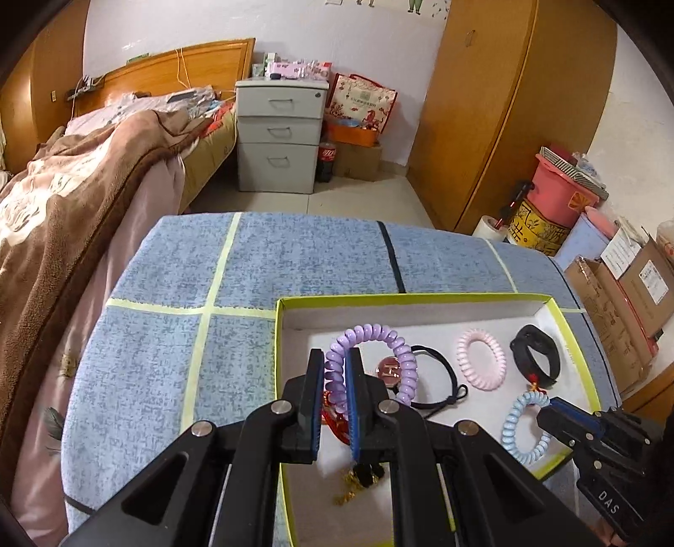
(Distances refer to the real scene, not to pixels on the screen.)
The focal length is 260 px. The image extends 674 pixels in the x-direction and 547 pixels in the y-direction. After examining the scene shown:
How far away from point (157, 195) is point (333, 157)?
1022 mm

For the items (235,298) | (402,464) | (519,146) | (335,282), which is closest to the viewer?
(402,464)

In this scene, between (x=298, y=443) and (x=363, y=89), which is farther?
(x=363, y=89)

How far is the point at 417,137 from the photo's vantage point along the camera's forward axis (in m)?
1.362

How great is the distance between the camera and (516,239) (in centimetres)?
87.4

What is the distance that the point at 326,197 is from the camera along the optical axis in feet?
4.141

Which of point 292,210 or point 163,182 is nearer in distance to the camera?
point 163,182

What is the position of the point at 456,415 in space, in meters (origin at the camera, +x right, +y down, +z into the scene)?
(0.086, 0.088, 0.150)

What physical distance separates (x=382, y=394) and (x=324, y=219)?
0.215 m

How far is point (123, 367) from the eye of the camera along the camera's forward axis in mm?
132

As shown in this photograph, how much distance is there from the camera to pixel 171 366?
143 mm

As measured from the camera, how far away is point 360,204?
1278mm

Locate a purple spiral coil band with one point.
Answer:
[398,351]

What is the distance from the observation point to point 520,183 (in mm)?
785

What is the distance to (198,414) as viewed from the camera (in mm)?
129

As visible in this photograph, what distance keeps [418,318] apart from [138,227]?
52.0 centimetres

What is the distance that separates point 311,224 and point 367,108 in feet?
4.260

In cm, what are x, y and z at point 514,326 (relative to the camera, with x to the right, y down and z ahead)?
(18.1, 3.7, 21.2)
